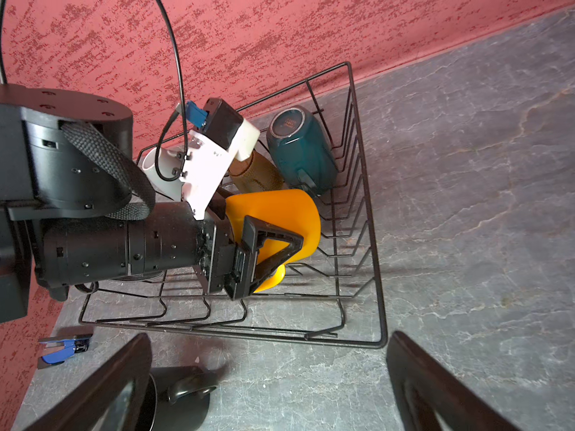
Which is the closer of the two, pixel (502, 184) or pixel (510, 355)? pixel (510, 355)
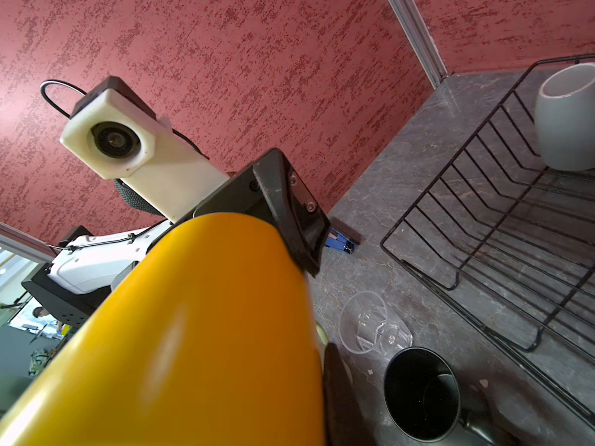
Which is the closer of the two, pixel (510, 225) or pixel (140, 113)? pixel (140, 113)
